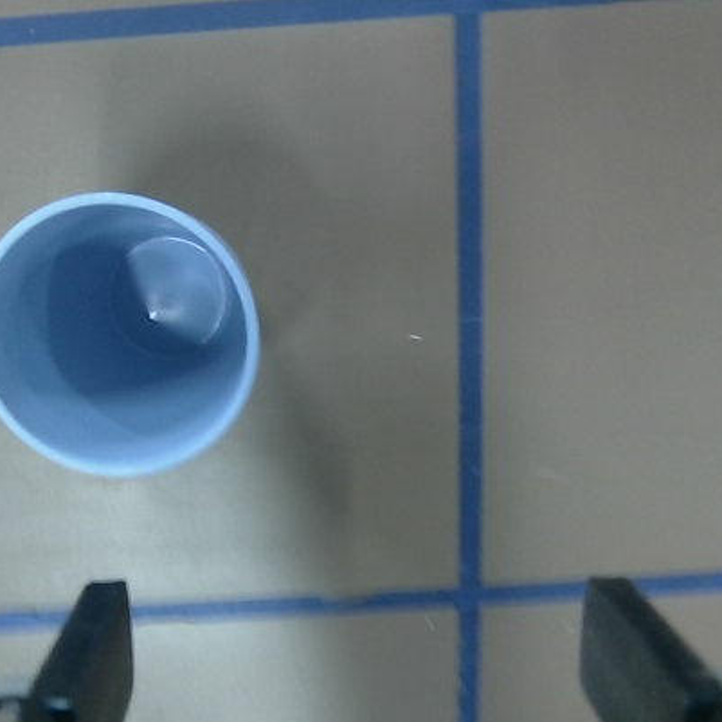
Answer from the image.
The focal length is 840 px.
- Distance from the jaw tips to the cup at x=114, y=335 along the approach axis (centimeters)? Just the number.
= 17.3
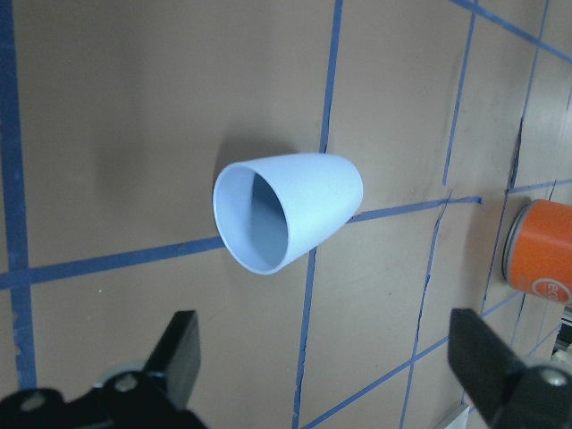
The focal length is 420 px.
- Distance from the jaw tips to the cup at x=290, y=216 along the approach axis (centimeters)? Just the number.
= 10.6
